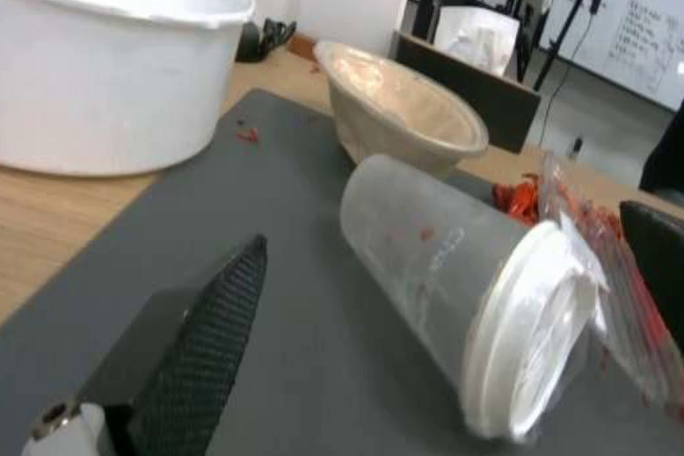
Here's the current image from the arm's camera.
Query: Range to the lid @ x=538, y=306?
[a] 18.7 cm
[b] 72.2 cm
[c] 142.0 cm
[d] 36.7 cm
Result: a
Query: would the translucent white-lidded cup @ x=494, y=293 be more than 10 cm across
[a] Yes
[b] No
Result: b
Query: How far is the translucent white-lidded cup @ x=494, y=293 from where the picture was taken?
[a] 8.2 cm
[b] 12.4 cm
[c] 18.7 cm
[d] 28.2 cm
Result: c
